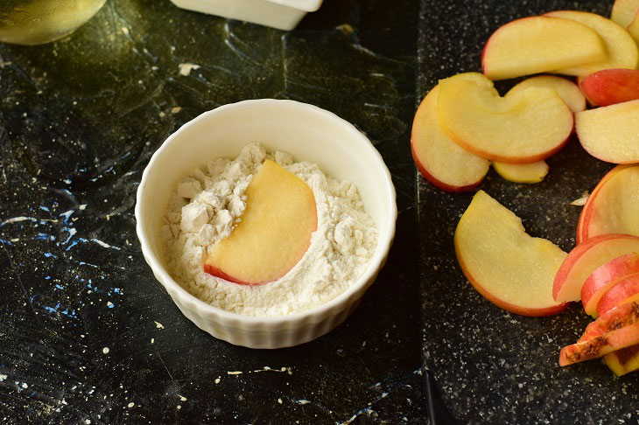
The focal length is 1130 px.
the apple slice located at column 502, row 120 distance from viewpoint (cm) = 55
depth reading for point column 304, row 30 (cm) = 60
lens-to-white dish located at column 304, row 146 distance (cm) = 54
